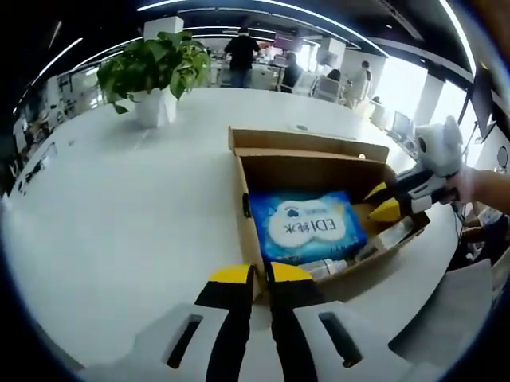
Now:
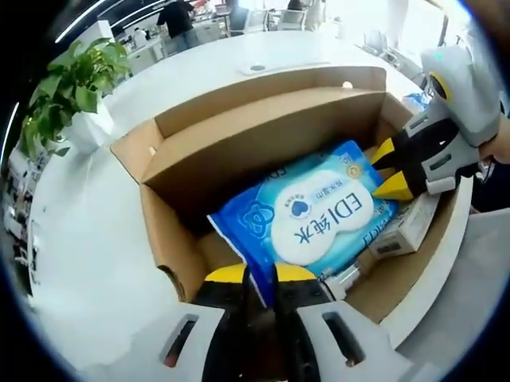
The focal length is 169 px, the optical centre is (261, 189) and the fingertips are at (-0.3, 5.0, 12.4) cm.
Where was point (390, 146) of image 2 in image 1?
[383, 186]
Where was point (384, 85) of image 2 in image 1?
[385, 159]
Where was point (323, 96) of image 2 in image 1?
[343, 156]
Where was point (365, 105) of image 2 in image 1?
[368, 168]
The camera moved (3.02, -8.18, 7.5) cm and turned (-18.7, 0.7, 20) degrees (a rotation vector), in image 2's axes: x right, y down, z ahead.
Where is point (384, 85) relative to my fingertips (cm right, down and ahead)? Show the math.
In image 1: (385, 159)
Lens distortion: too large to triangulate
Estimated depth ≈ 15.0 cm
Right of the camera ≈ 16.9 cm
Down from the camera ≈ -14.2 cm
From the fingertips = (right, down, depth) − fingertips = (16.9, -14.2, 15.0) − (-0.3, 5.0, 12.4) = (17.2, -19.2, 2.6) cm
Between the fingers? no
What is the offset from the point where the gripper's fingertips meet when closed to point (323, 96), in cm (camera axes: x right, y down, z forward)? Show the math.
In image 1: (343, 156)
Lens distortion: too large to triangulate
Estimated depth ≈ 15.3 cm
Right of the camera ≈ 6.7 cm
Down from the camera ≈ -10.0 cm
From the fingertips = (right, down, depth) − fingertips = (6.7, -10.0, 15.3) − (-0.3, 5.0, 12.4) = (7.0, -15.0, 2.9) cm
Between the fingers? no
